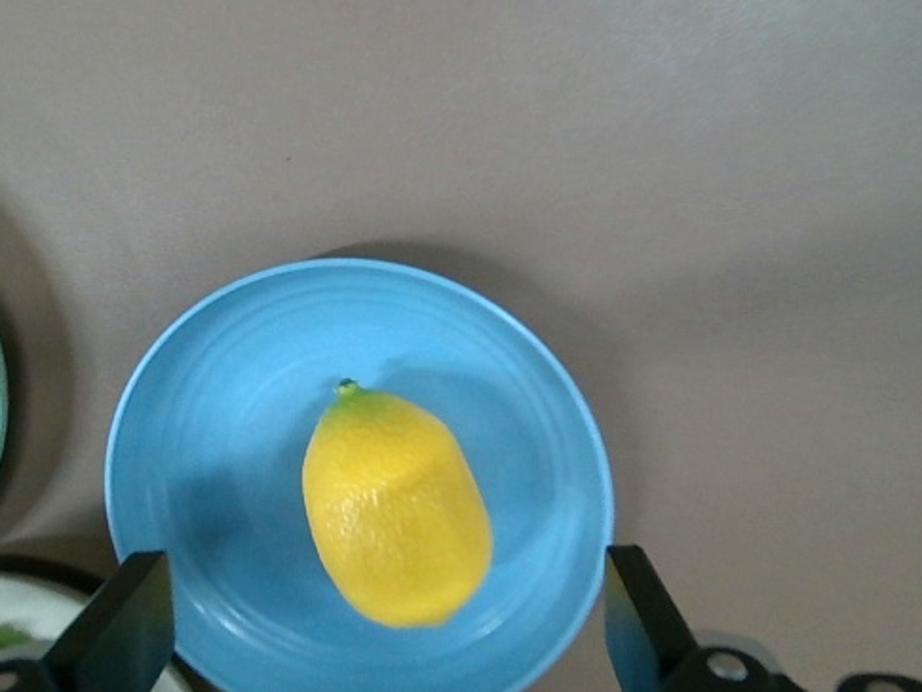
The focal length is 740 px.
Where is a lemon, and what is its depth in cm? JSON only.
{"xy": [398, 516], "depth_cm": 23.1}
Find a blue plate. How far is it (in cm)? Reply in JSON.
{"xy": [225, 402], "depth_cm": 28.2}
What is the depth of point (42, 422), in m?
0.303
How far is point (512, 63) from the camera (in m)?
0.265
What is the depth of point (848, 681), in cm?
9.9
